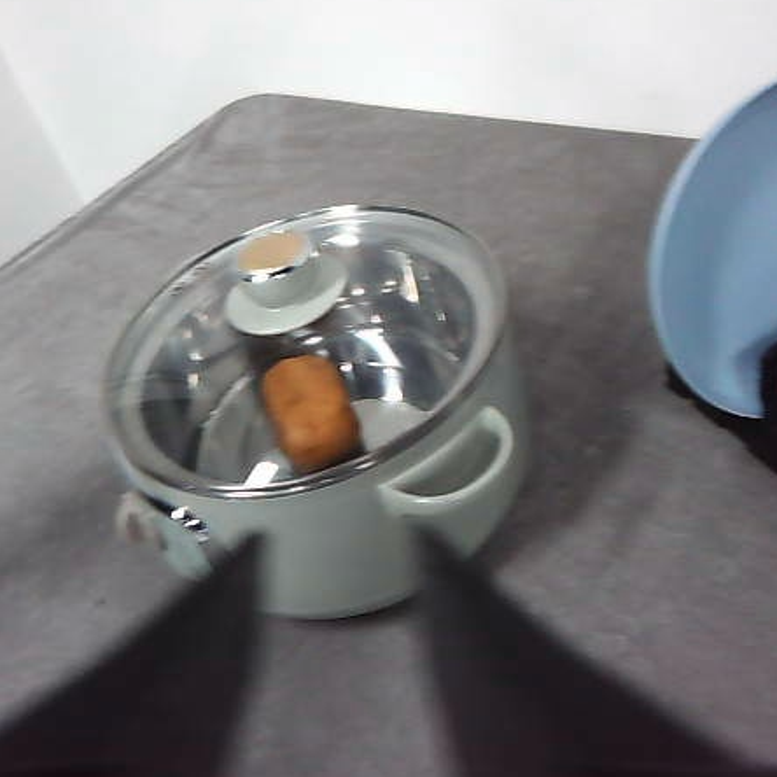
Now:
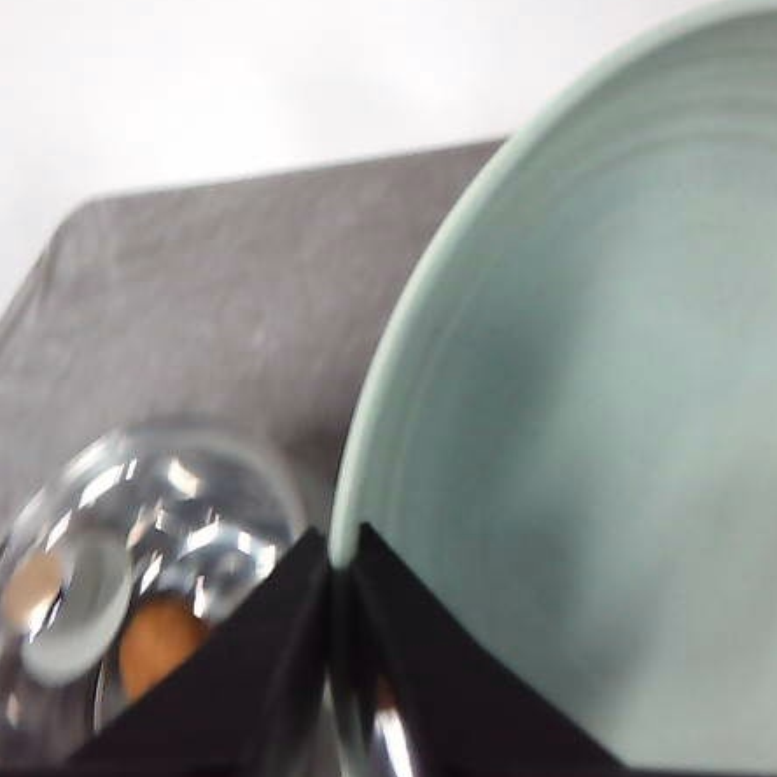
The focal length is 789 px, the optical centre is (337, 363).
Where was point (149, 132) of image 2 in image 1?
[354, 43]
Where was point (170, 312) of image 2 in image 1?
[323, 192]
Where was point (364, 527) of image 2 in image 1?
on the gripper
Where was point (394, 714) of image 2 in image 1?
on the gripper
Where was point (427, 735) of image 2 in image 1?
on the gripper
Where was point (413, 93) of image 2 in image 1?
[620, 73]
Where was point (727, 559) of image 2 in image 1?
out of view
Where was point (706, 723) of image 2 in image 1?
out of view
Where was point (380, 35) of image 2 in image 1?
[618, 9]
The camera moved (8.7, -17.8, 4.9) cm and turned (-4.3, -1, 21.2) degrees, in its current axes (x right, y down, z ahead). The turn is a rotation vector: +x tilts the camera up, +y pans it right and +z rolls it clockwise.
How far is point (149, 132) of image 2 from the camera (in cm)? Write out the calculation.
Match in image 1: (354, 43)
Lens distortion: small
With the camera's turn undone = (354, 43) rotated by (4.3, 1, -21.2) degrees = (236, -13)
Disparity in y = -13 - 132 = -145 px
Pixels from centre = -13 - 363 = -376 px
Depth = (focal length × move down - pixels from centre × move ahead) / disparity = (789 × (-17.8) - (-376) × 4.9) / (-145) = (-14044.2 - (-1842.4)) / (-145) = -12201.8 / (-145) = 84.2 cm
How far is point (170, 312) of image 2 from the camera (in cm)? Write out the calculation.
Match in image 1: (323, 192)
Lens distortion: small
With the camera's turn undone = (323, 192) rotated by (4.3, 1, -21.2) degrees = (263, 145)
Disparity in y = 145 - 312 = -167 px
Pixels from centre = 145 - 363 = -218 px
Depth = (focal length × move down - pixels from centre × move ahead) / disparity = (789 × (-17.8) - (-218) × 4.9) / (-167) = (-14044.2 - (-1068.2)) / (-167) = -12976 / (-167) = 77.7 cm
